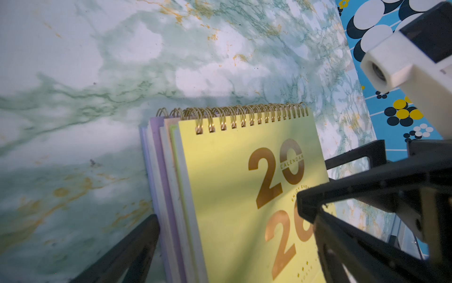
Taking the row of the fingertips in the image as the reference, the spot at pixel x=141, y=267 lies below it.
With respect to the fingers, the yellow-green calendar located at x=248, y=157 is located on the right.
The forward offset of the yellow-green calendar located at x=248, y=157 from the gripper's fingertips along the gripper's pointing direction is 28 millimetres.
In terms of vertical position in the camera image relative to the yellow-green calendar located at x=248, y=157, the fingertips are further down.
